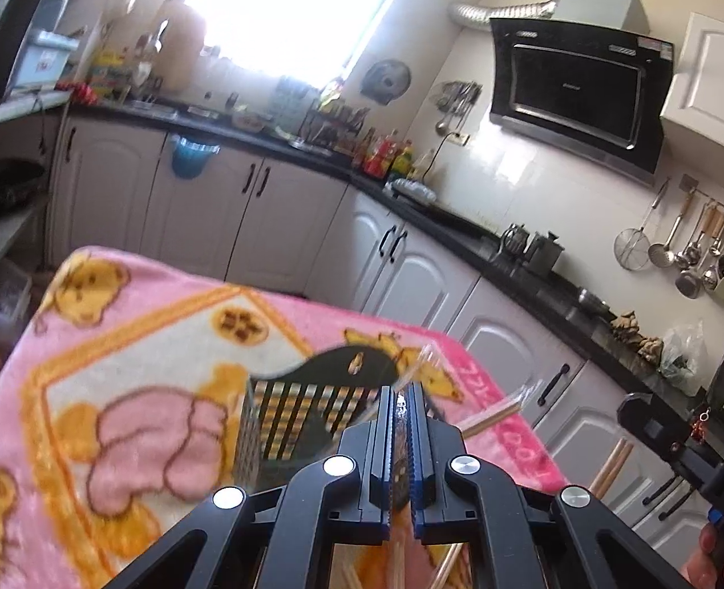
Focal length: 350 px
From this vantage point, how far off is the spot at (271, 349), in feet? Answer: approx. 1.6 feet
Let me know whether the spot at (301, 58) is farther from the camera than 3.8 feet. Answer: yes
Looking at this photo, is the spot at (238, 345) or the spot at (322, 193) farther from where the picture was taken? Answer: the spot at (322, 193)
